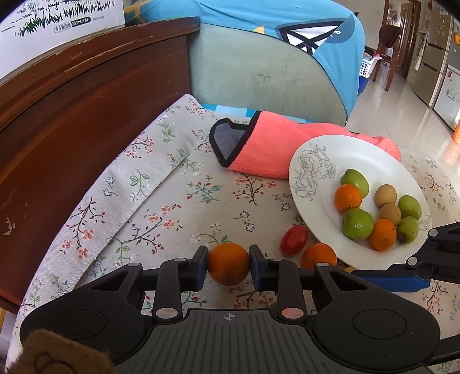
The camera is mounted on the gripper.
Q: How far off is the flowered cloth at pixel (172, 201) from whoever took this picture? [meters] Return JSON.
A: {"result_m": 0.22}
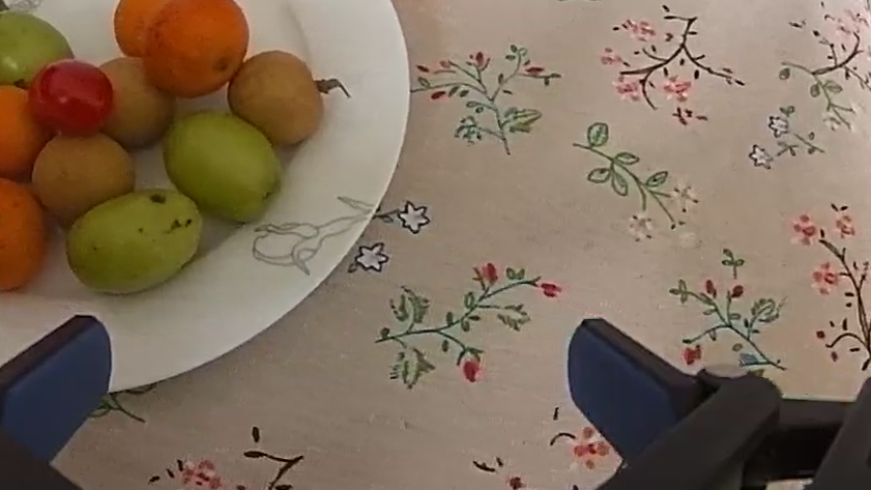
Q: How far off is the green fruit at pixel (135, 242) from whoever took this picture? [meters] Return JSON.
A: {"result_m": 0.19}
